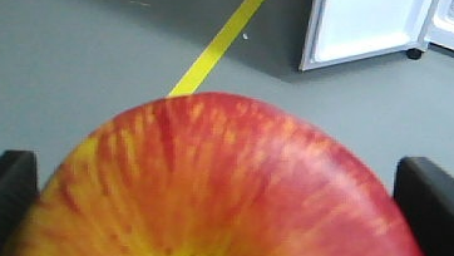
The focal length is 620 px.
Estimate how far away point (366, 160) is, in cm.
151.6
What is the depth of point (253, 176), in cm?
9.1
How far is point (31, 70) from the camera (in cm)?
169.6
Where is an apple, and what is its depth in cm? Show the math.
Location: (208, 232)
Opposite edges: (18, 229), (408, 229)
Size in the image = 408 - 18 = 390 px
Physical size ~ 6.0 cm
Distance from the camera = focal length * physical size / size in the image = 620 * 6.0 / 390 = 9.5 cm
